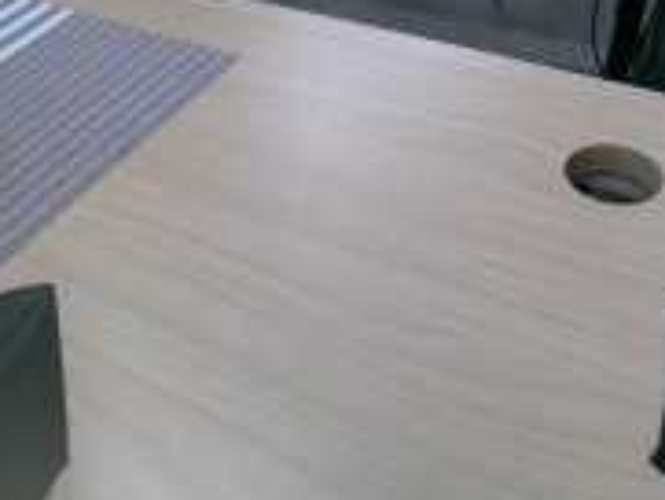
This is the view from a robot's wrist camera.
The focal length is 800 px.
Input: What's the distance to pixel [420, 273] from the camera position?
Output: Approximately 15.0 inches.
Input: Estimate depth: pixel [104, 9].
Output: Approximately 23.2 inches.
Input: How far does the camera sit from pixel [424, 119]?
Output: Approximately 18.5 inches.
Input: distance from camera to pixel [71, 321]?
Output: Approximately 14.5 inches.
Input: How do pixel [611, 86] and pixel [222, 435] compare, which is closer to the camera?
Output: Pixel [222, 435].
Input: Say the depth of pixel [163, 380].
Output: Approximately 13.4 inches.
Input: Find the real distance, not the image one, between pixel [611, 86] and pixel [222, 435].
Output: Approximately 12.5 inches.
